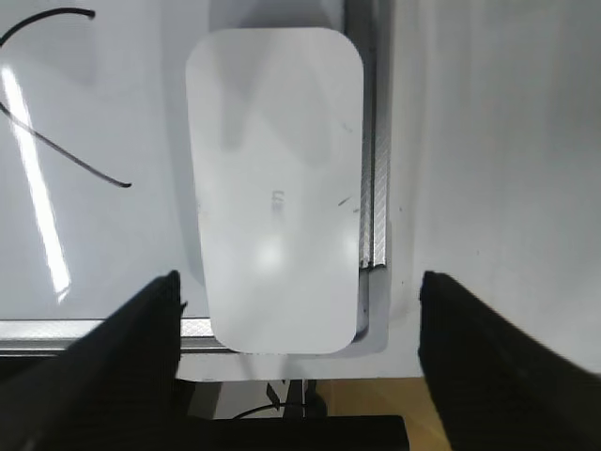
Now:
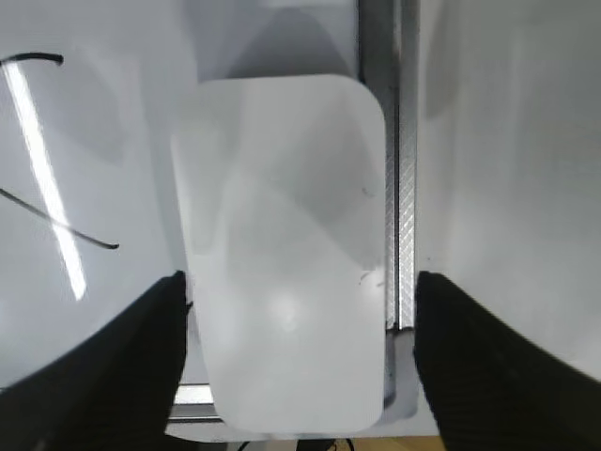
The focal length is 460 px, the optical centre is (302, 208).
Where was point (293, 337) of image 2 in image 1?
[281, 258]
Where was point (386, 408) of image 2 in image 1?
[358, 340]
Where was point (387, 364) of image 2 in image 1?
[361, 298]
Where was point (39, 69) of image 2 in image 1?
[72, 22]
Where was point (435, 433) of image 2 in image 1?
[403, 375]
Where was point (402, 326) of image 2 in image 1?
[375, 263]
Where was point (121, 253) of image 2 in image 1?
[132, 191]
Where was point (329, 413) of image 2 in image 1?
[309, 333]
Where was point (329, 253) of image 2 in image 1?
[314, 181]
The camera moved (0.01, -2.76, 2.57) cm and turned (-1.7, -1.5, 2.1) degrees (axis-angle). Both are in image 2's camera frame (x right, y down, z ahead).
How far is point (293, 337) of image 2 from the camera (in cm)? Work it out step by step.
In image 1: (281, 258)
Lens distortion: small
Without the rotation = (281, 258) rotated by (1.7, 1.5, -2.1) degrees = (295, 245)
Parallax in y = 245 − 337 = -92 px
Pixels from centre = 245 − 208 = 37 px
Depth = (focal length × move down − pixels from centre × move ahead) ÷ parallax = (460 × (-2.76) − 37 × 2.57) ÷ (-92) = (-1269.6 − 95.09) ÷ (-92) = -1364.69 ÷ (-92) = 14.8 cm
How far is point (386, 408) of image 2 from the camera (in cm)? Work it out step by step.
In image 1: (358, 340)
Lens distortion: small
Without the rotation = (358, 340) rotated by (1.7, 1.5, -2.1) degrees = (374, 323)
Parallax in y = 323 − 408 = -85 px
Pixels from centre = 323 − 208 = 115 px
Depth = (focal length × move down − pixels from centre × move ahead) ÷ parallax = (460 × (-2.76) − 115 × 2.57) ÷ (-85) = (-1269.6 − 295.55) ÷ (-85) = -1565.15 ÷ (-85) = 18.4 cm
